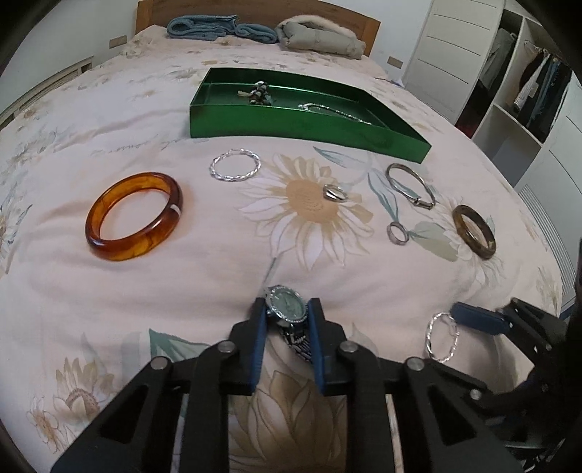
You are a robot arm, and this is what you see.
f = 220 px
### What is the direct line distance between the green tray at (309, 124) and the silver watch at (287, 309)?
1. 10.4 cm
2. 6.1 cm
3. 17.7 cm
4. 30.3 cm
3. 17.7 cm

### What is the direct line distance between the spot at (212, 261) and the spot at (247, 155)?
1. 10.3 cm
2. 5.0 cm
1. 10.3 cm

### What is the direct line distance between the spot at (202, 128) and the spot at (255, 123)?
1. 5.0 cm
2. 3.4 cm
1. 5.0 cm

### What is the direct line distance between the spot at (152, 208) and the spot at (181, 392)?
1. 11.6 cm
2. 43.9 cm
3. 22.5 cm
1. 11.6 cm

